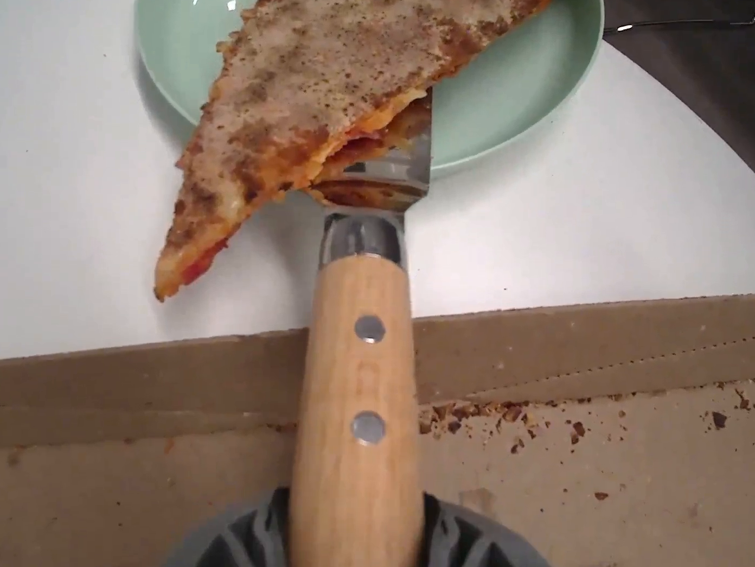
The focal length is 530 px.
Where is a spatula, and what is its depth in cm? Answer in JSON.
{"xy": [357, 406], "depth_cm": 11.1}
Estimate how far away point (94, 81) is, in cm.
20.8
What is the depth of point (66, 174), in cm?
19.7
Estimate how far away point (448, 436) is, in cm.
16.6
